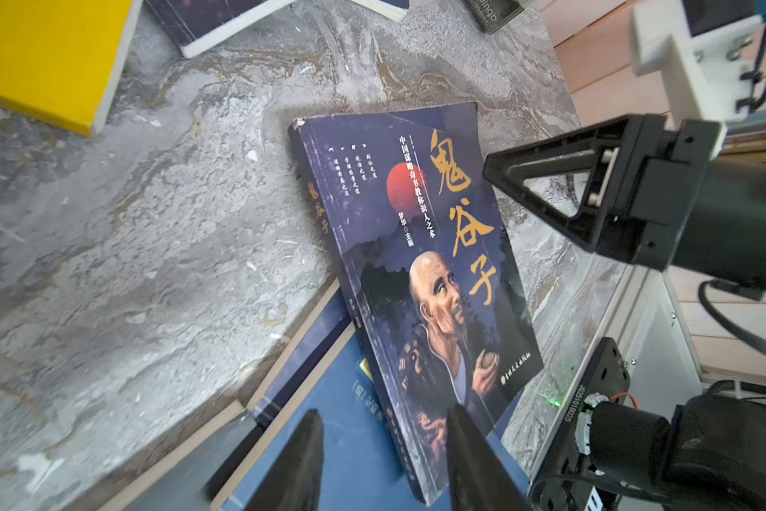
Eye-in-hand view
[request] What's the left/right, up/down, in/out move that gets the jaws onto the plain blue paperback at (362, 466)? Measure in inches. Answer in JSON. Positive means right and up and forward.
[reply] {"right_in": -0.5, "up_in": -4.0, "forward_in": 1.8}
